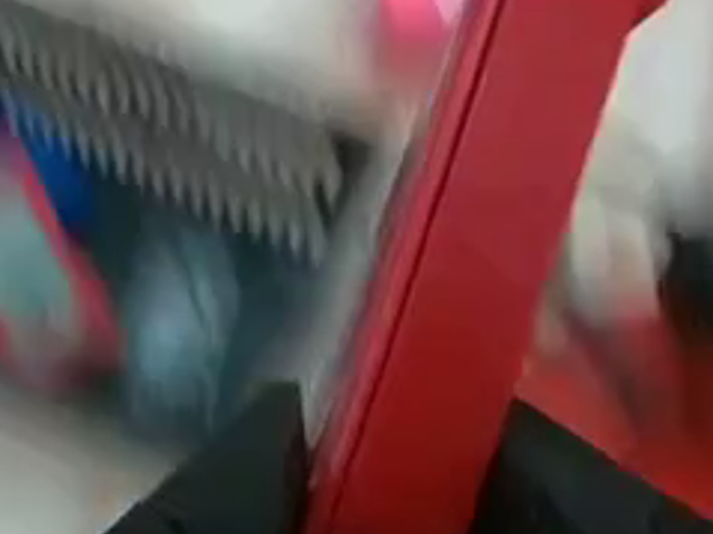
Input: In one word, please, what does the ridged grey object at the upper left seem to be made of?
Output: Plastic
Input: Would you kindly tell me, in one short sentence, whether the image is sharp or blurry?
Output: The image is quite blurry, especially in the background.
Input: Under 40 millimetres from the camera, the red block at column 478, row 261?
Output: no
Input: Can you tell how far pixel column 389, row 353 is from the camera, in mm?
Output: 84
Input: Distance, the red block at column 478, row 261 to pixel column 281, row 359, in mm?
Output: 185
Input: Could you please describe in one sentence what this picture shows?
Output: A blurry close-up shows a long red box-like object between dark gripper fingers, with a ridged grey item and other colourful, indistinct things behind it.
